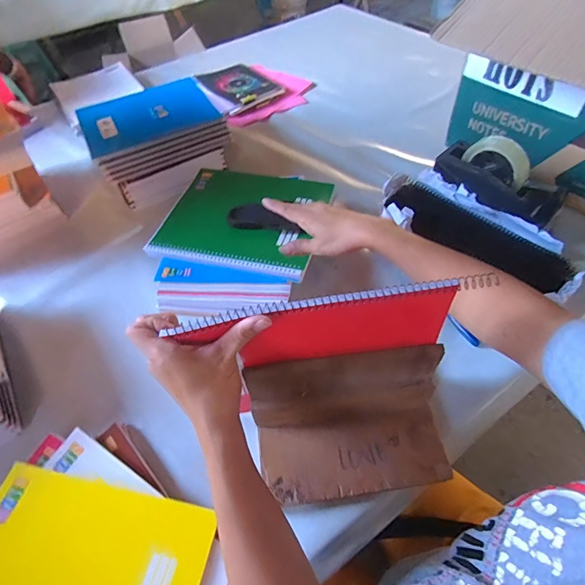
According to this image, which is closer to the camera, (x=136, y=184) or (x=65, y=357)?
(x=65, y=357)

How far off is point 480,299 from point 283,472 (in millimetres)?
279

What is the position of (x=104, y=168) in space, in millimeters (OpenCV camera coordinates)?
(-335, -221, 686)

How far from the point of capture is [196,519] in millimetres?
391

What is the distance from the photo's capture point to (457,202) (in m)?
0.638

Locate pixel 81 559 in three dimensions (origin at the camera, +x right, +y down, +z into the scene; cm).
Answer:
(-20.8, 26.3, 37.2)

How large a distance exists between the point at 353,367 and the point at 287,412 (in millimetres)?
95

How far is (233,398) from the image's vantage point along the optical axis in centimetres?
31.9

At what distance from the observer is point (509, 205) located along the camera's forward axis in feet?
1.918

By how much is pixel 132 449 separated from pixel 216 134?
1.852ft

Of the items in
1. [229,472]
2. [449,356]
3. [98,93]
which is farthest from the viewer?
[98,93]

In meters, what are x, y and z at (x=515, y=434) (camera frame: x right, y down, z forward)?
(0.713, 0.455, 1.208)

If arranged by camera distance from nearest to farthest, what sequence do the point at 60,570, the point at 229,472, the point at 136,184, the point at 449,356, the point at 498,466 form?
the point at 229,472 → the point at 60,570 → the point at 449,356 → the point at 136,184 → the point at 498,466

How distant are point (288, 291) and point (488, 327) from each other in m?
0.267

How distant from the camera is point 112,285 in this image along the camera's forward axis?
0.622 meters

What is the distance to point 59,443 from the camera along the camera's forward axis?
46.2cm

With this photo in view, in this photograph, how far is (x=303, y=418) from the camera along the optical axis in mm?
442

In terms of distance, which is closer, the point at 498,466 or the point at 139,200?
the point at 139,200

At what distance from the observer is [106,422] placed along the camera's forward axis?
50.1 centimetres

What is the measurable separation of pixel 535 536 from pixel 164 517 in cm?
33.6

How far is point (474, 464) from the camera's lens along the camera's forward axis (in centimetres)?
113.2

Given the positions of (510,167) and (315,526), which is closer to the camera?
(315,526)

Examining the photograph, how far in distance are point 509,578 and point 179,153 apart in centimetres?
75.6
